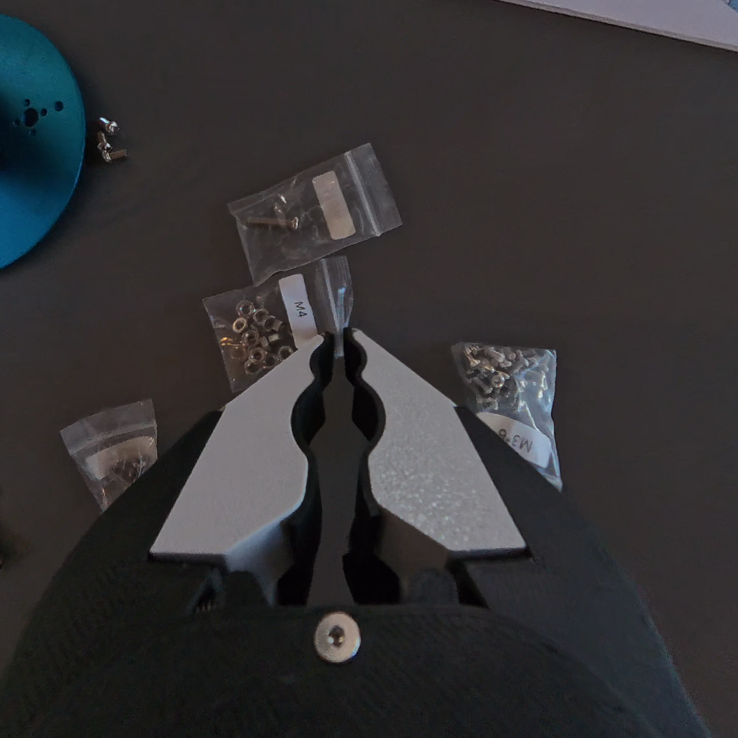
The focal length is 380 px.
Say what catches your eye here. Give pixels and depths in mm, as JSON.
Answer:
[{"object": "dark table", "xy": [529, 185], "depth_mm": 157}]

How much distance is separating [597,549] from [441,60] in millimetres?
184

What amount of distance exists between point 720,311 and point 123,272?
237 millimetres

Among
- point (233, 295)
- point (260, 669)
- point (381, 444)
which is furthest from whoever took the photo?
point (233, 295)

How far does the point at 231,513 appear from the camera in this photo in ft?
0.226

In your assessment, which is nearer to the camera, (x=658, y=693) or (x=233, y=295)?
(x=658, y=693)

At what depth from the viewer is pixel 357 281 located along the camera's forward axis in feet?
0.511

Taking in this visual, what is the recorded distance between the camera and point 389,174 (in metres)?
0.159

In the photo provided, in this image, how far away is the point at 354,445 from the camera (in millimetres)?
151

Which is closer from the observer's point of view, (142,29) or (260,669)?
(260,669)

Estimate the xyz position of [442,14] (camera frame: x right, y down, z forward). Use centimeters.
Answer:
(3.0, -14.8, 16.3)

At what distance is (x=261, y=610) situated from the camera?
0.170 ft

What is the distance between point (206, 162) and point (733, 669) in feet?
0.904

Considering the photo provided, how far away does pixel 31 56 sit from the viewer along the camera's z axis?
159mm

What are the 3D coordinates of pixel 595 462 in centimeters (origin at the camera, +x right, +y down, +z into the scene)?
(8.3, 3.4, 14.8)

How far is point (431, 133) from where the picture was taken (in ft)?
0.524

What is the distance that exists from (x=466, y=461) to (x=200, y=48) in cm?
20.5

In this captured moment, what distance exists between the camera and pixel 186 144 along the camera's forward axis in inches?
6.39
